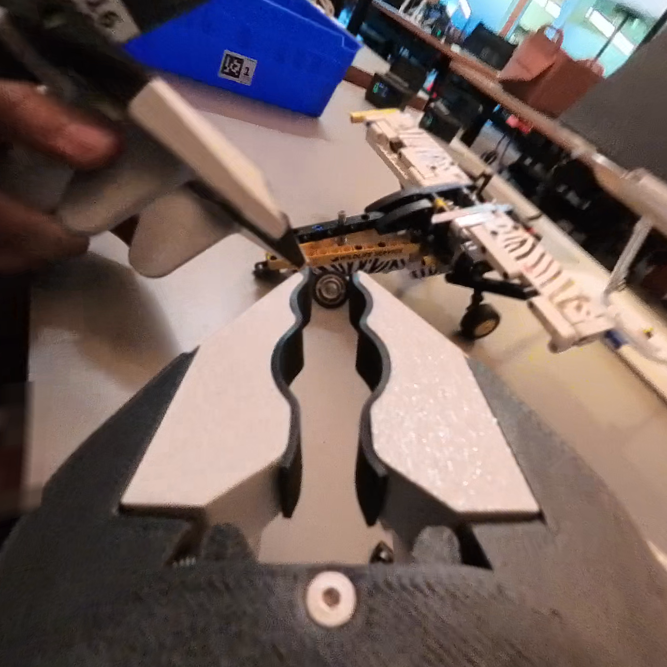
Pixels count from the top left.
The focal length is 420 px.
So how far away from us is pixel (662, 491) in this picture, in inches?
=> 12.3
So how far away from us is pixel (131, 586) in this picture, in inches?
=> 2.2
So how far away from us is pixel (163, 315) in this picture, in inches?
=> 8.5
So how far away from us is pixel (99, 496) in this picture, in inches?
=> 2.6
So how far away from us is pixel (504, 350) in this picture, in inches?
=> 13.8
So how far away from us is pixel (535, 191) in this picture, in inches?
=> 73.4
